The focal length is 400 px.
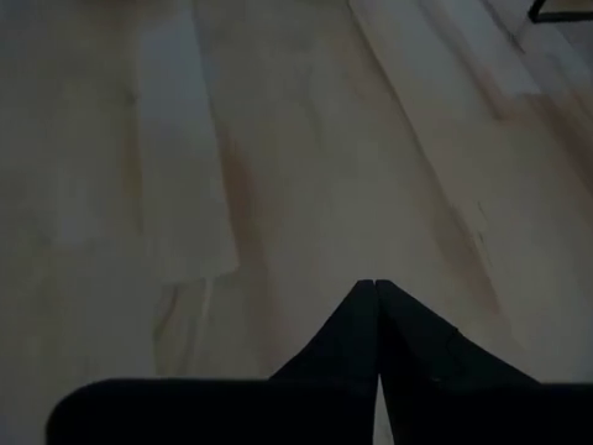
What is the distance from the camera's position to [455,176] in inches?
10.47

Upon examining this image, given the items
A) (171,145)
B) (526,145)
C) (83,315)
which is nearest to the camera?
(83,315)

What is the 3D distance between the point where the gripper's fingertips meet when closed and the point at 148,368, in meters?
0.134

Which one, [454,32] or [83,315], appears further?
[454,32]

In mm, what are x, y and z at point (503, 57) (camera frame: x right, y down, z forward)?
(184, -147, 339)

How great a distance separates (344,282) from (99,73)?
8.72 inches

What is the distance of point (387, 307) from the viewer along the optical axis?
0.273ft

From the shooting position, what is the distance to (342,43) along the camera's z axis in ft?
1.077

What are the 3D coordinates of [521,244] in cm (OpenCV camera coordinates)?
(14.4, 1.4, 24.2)

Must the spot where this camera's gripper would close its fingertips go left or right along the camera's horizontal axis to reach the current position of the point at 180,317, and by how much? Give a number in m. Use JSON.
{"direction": "left", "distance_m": 0.079}

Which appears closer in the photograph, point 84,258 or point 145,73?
point 84,258

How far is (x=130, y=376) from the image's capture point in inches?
7.51

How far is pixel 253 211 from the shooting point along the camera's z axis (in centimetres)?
24.0

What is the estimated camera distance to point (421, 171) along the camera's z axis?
0.266 m

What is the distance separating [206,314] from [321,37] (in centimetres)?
24.2

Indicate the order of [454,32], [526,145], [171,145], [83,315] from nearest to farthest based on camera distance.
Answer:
[83,315] < [171,145] < [526,145] < [454,32]

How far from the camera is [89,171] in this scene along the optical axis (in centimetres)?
24.7

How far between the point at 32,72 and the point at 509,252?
33.4 cm

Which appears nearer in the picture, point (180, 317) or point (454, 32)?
point (180, 317)

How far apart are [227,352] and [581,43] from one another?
0.423 meters

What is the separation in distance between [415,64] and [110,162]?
0.788 ft

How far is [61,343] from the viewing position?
19.7 cm

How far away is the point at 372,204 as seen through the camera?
249 millimetres

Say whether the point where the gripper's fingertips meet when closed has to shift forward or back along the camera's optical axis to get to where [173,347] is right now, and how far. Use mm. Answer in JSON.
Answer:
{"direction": "forward", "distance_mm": 91}

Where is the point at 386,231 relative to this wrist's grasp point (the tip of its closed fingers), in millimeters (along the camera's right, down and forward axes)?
(33, -13, 132)

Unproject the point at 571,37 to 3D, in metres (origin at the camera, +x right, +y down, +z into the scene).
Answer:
(0.269, -0.181, 0.365)

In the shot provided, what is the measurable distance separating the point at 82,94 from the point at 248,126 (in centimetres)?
11.1
